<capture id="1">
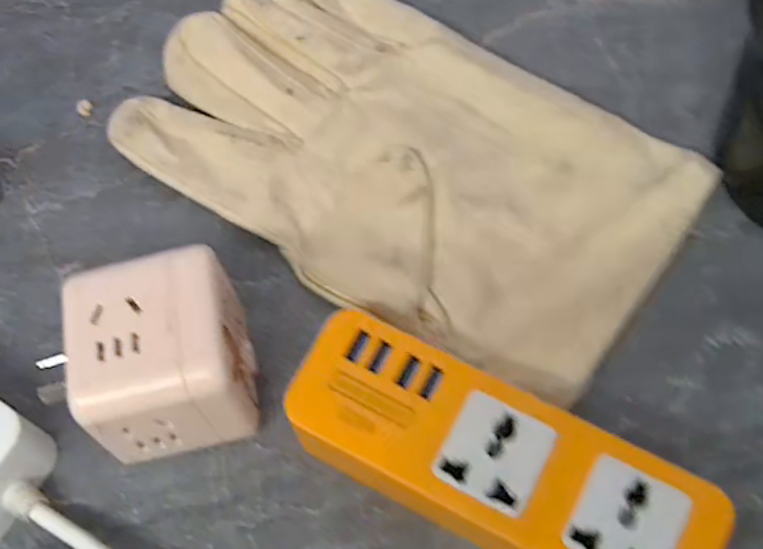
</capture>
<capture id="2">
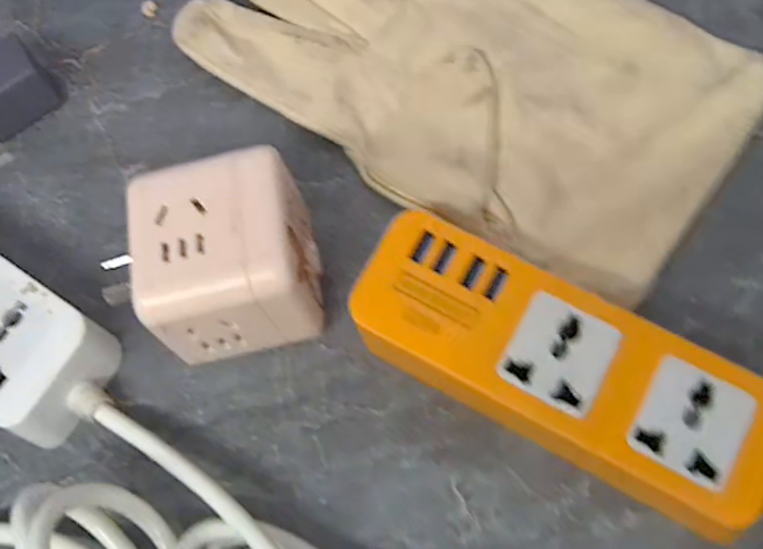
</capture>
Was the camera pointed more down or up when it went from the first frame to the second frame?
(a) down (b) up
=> (a) down
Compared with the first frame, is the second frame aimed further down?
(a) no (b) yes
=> (b) yes
